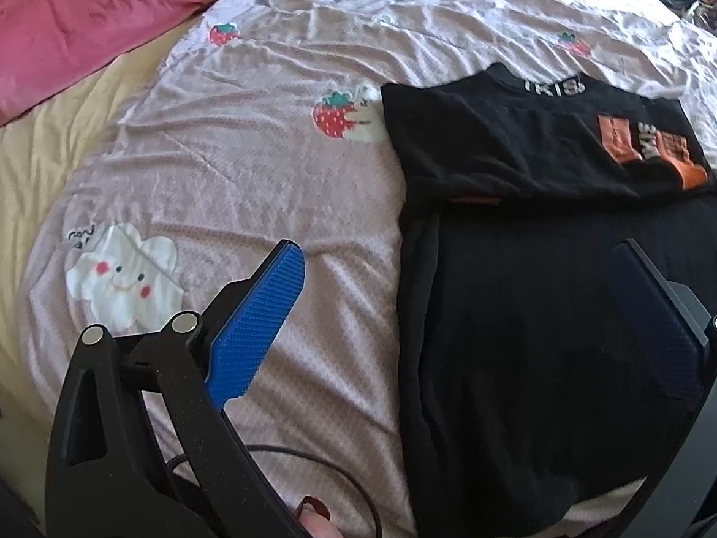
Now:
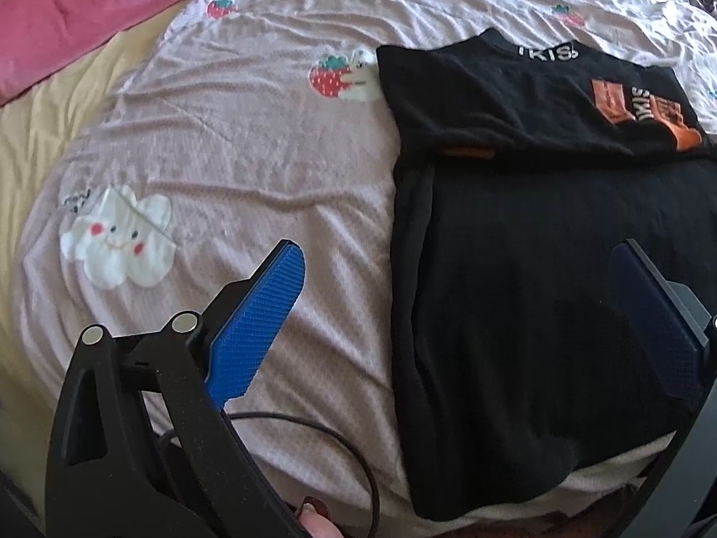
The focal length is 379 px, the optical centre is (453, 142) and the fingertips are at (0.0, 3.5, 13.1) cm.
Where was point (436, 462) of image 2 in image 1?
[441, 501]
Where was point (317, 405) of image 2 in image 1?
[326, 449]
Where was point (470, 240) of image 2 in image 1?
[475, 293]
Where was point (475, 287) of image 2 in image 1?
[481, 339]
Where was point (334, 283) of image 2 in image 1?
[342, 336]
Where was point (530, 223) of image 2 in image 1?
[535, 273]
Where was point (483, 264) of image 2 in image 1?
[489, 316]
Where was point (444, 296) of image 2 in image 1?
[450, 348]
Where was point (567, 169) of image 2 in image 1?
[572, 214]
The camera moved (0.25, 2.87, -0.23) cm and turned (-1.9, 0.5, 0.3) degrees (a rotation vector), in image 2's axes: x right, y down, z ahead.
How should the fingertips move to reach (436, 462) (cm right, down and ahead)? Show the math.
In image 1: (441, 501)
Lens distortion: too large to triangulate
Depth ≈ 16.1 cm
Right of the camera ≈ -1.0 cm
Down from the camera ≈ 18.7 cm
Offset = (right, down, depth) - fingertips = (-1.0, 18.7, 16.1) - (0.0, 3.5, 13.1) = (-1.0, 15.2, 3.0) cm
Is that point where the fingertips would close? no
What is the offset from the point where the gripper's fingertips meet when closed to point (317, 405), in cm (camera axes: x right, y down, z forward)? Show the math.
In image 1: (326, 449)
Lens distortion: too large to triangulate
Depth ≈ 17.6 cm
Right of the camera ≈ -8.2 cm
Down from the camera ≈ 15.9 cm
Offset = (right, down, depth) - fingertips = (-8.2, 15.9, 17.6) - (0.0, 3.5, 13.1) = (-8.2, 12.4, 4.5) cm
Is that point where the fingertips would close? no
